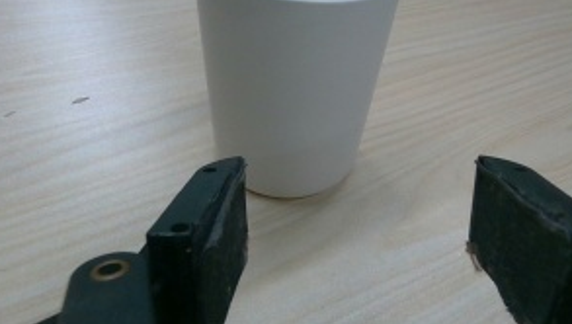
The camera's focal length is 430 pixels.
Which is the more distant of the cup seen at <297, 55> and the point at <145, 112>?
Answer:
In terms of distance to the camera, between the cup seen at <297, 55> and the point at <145, 112> the larger belongs to the point at <145, 112>.
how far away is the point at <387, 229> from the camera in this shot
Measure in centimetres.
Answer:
The point at <387, 229> sits 18.5 centimetres from the camera.
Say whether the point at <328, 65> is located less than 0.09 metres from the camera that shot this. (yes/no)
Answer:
no
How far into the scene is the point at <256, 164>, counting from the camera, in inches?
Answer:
The point at <256, 164> has a depth from the camera of 7.1 inches.
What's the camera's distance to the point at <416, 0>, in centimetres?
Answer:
Relative to the camera, the point at <416, 0> sits at a depth of 36.1 centimetres.
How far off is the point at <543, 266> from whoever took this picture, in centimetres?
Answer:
The point at <543, 266> has a depth from the camera of 7.0 centimetres.
